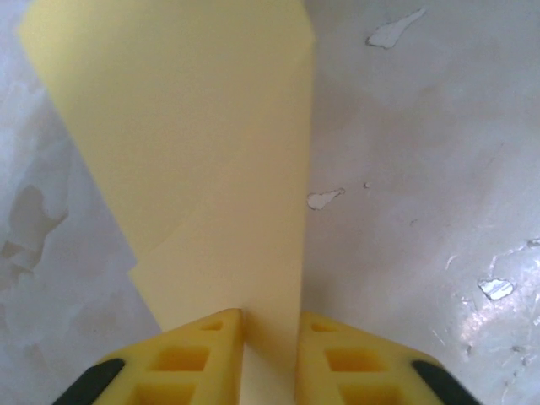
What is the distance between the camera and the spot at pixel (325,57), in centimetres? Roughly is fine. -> Around 10 centimetres.
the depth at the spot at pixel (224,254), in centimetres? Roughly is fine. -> About 11 centimetres.
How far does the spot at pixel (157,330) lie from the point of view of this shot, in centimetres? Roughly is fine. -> It's 13 centimetres away.
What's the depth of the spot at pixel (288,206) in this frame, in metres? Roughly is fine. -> It's about 0.11 metres away.
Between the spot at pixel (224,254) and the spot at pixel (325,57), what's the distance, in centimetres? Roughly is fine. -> Around 7 centimetres.
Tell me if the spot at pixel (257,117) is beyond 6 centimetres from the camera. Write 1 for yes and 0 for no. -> 1
